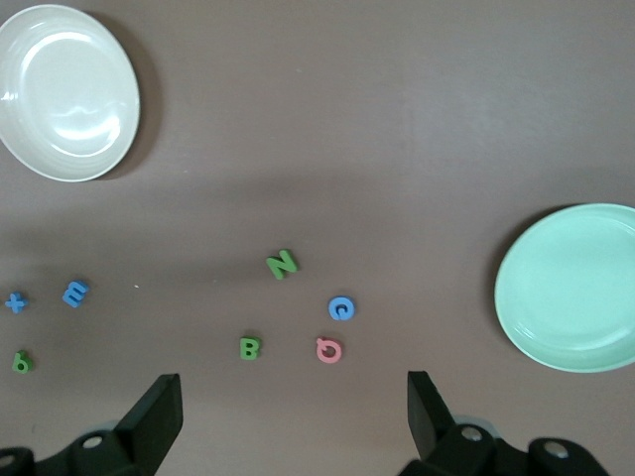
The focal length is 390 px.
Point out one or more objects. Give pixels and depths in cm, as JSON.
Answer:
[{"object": "green plate", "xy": [575, 288], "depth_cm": 44.4}]

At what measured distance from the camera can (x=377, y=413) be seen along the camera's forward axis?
1.690ft

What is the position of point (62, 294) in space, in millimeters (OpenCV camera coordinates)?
(-367, 78, 542)

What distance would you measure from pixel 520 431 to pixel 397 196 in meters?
0.347

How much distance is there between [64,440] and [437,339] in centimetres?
59.4

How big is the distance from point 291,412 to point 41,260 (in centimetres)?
41.1

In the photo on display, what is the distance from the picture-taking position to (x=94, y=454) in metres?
0.098

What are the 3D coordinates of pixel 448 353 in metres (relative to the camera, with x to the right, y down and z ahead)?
(0.163, 0.144, 0.484)

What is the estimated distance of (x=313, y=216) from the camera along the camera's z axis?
1.541 feet

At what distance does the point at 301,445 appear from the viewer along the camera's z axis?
54.3 centimetres

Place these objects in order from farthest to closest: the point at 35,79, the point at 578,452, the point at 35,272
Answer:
the point at 35,272
the point at 35,79
the point at 578,452

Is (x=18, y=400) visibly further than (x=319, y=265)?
Yes

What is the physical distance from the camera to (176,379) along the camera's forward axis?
145 millimetres

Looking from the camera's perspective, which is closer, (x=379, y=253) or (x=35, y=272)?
(x=379, y=253)

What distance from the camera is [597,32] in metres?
0.389

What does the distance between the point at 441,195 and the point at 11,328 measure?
0.640 m

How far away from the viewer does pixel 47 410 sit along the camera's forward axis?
1.941ft

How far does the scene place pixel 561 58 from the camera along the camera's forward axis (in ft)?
1.307
